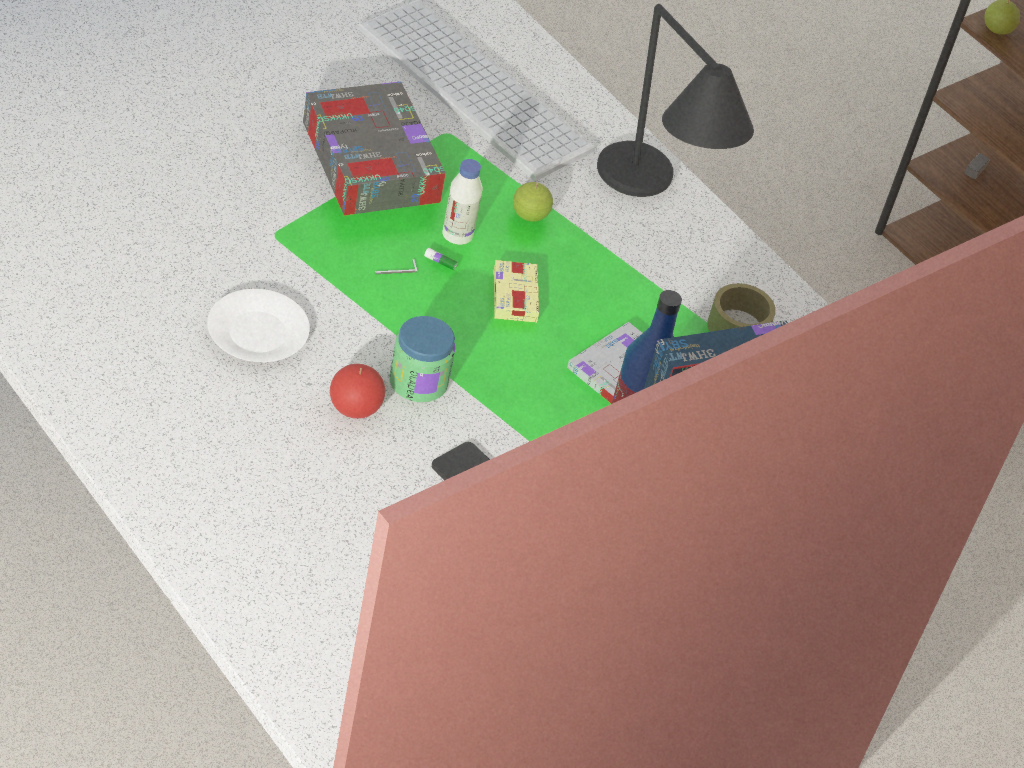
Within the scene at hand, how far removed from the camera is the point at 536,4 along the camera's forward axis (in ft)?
16.970

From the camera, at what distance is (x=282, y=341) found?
3.224m

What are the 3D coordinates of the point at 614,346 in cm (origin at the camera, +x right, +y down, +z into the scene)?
(14.9, -5.4, 330.4)

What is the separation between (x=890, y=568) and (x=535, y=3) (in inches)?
88.69

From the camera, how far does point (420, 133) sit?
3485 millimetres

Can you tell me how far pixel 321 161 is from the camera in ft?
11.454

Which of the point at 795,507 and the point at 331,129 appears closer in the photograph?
the point at 795,507

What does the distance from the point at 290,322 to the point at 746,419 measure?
2.773 feet

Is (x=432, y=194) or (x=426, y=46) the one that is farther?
(x=426, y=46)

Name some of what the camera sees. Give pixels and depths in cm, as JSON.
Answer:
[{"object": "jar", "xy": [422, 359], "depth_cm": 312.5}, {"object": "box", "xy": [516, 291], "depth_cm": 334.0}]

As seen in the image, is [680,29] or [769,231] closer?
[680,29]

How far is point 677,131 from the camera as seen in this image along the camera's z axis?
3248mm

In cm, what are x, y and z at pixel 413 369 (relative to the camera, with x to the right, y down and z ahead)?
(-13.6, -2.0, 313.8)

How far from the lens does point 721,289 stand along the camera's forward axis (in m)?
3.373

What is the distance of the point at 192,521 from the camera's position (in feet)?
9.794

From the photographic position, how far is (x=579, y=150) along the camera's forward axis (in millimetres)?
3591

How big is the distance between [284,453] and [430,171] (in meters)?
0.568

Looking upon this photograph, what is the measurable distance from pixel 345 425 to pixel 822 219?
194.3 centimetres
